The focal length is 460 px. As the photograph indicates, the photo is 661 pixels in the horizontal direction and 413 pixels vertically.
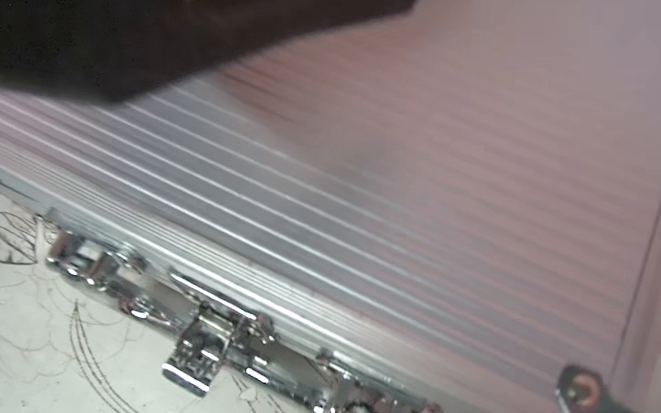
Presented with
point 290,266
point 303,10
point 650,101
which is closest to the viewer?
point 303,10

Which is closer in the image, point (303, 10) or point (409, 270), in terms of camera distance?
point (303, 10)

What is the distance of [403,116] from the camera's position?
0.432 feet

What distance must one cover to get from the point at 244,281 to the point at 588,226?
0.088 meters

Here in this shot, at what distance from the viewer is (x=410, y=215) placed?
0.395 ft

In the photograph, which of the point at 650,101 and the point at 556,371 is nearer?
the point at 556,371

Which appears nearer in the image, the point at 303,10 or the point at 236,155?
the point at 303,10

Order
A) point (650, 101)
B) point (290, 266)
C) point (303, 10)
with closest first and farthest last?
point (303, 10), point (290, 266), point (650, 101)

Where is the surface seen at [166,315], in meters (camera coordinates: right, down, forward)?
(-0.055, 0.034, 0.147)

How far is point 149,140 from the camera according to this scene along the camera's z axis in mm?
126

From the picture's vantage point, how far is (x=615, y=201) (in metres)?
0.123

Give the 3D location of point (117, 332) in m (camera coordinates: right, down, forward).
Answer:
(-0.083, 0.046, 0.169)

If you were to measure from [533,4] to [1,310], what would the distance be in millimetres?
213

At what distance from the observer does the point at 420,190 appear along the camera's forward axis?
12.3cm

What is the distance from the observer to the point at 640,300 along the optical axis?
4.44 inches

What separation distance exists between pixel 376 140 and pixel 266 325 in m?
0.055

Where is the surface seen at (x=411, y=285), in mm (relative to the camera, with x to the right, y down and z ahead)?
(20, 19, 113)

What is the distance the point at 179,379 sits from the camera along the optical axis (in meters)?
0.120

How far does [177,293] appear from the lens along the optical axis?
5.62 inches

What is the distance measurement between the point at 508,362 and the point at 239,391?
0.324ft

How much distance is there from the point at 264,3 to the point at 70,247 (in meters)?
0.098

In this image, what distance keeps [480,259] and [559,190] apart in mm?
28

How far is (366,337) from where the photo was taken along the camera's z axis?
4.24 inches
